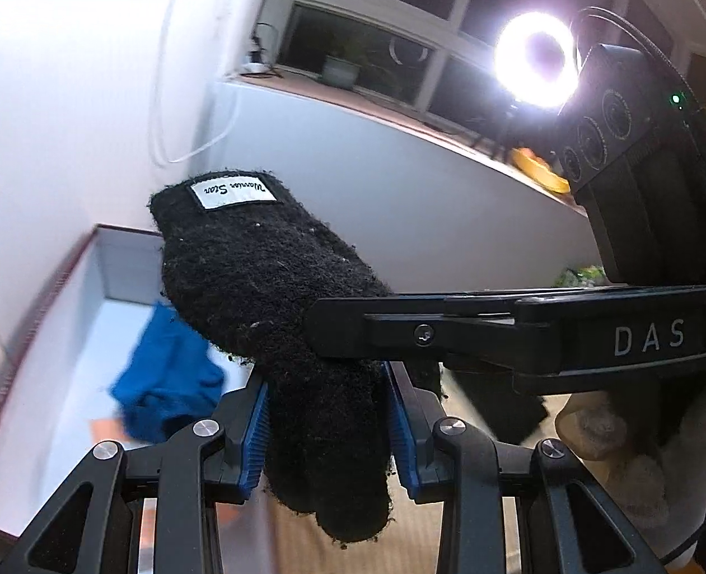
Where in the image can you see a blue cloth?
(168, 383)

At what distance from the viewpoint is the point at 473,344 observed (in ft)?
0.238

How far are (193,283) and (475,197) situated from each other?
812 millimetres

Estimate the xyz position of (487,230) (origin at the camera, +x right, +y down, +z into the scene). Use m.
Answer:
(0.365, -0.148, 0.870)

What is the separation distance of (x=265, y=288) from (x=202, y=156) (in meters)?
0.693

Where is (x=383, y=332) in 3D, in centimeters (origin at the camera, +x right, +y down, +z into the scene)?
(0.8, 1.2, 8.9)

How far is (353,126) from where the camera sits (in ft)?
2.214

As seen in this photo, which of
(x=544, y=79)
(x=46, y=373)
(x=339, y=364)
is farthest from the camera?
(x=544, y=79)

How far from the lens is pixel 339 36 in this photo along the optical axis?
3.573 ft

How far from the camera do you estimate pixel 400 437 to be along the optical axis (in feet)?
0.273

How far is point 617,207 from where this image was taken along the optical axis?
3.26 inches

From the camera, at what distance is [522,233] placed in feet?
2.921

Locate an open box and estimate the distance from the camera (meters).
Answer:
(56,349), 0.206 meters

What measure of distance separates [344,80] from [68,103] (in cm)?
115.5

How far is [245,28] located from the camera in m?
0.629

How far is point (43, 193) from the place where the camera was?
17.7 centimetres

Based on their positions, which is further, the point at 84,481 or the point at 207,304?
the point at 207,304

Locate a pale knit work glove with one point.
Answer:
(672, 456)

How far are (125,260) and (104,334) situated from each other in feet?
0.276

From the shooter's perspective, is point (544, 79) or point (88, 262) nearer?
point (88, 262)
